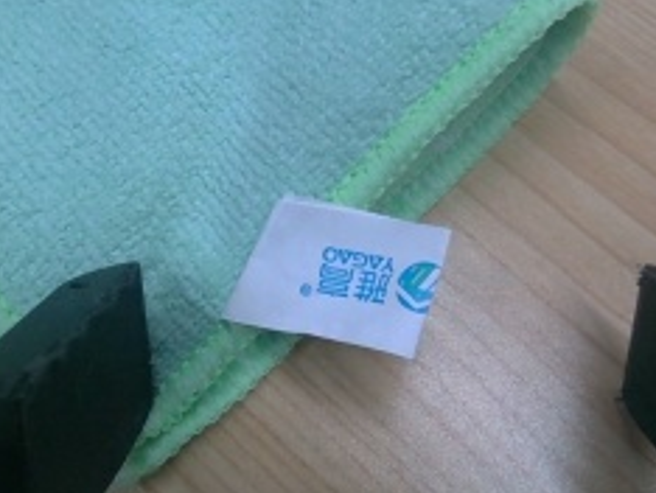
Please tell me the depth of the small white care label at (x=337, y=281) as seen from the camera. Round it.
Roughly 0.09 m
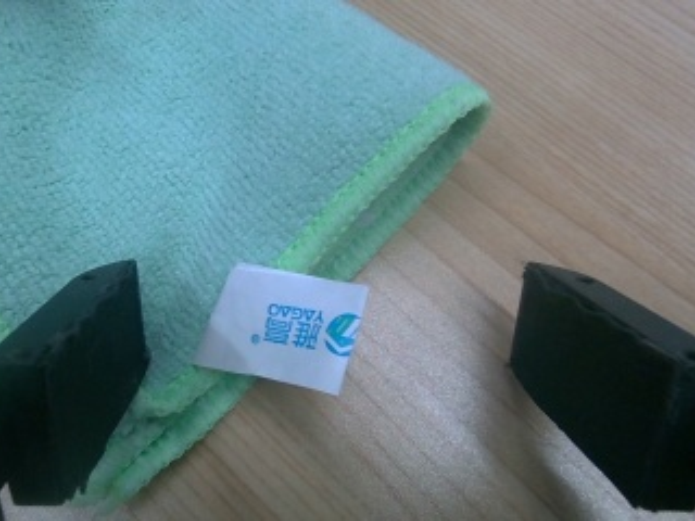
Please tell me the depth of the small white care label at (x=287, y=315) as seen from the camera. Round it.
Roughly 0.09 m
